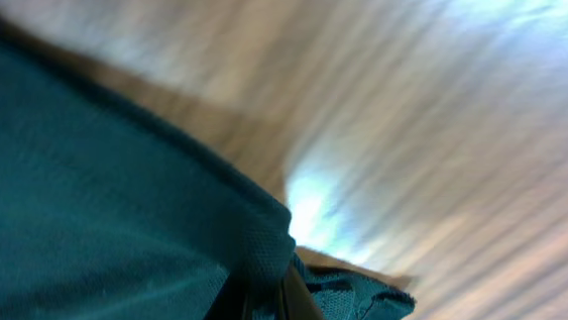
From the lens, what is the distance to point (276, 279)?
76 mm

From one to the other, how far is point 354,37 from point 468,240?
3.25 inches

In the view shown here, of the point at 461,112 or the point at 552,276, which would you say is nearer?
the point at 461,112

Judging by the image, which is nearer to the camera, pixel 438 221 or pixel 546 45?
pixel 546 45

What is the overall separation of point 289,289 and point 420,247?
0.064m

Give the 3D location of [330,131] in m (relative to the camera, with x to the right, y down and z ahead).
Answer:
(0.013, -0.008, 0.090)

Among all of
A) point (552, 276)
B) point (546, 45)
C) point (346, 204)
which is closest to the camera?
point (546, 45)

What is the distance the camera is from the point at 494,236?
0.115m

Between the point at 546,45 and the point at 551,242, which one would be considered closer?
the point at 546,45

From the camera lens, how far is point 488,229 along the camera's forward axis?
0.370ft

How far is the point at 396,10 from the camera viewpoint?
0.074 m

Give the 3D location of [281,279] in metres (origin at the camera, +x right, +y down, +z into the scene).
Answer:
(-0.001, 0.027, 0.076)

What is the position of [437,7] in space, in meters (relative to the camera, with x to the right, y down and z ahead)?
(0.034, -0.034, 0.074)

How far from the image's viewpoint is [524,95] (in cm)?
8.6

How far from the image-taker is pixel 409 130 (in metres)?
0.090

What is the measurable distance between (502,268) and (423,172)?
59mm

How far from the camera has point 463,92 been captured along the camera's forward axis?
8.5 centimetres

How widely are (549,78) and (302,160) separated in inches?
2.59

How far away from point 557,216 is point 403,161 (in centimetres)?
6.0

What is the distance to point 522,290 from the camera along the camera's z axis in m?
0.132

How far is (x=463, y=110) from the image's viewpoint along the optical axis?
8.8 cm

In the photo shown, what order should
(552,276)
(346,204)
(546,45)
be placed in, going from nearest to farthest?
(546,45)
(346,204)
(552,276)
